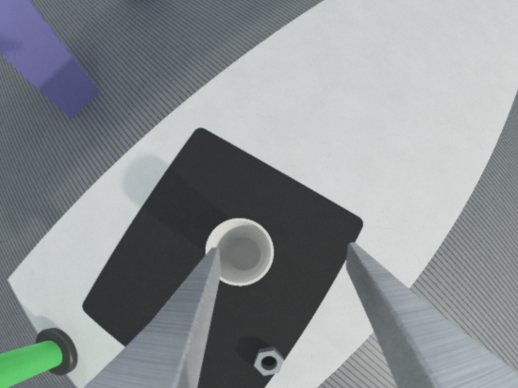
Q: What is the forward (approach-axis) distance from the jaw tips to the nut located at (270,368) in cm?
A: Projected onto the approach axis, the distance from the fingertips to the nut located at (270,368) comes to 16.8 cm.
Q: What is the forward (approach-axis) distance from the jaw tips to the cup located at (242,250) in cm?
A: Projected onto the approach axis, the distance from the fingertips to the cup located at (242,250) comes to 27.1 cm.
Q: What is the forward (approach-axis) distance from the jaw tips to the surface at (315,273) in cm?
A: Projected onto the approach axis, the distance from the fingertips to the surface at (315,273) comes to 25.5 cm.
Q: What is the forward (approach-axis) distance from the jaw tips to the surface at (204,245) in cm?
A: Projected onto the approach axis, the distance from the fingertips to the surface at (204,245) comes to 27.8 cm.
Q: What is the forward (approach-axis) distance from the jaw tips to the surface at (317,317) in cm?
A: Projected onto the approach axis, the distance from the fingertips to the surface at (317,317) comes to 22.0 cm.
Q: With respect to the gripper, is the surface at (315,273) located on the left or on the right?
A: Relative to the gripper, the surface at (315,273) is on the right.
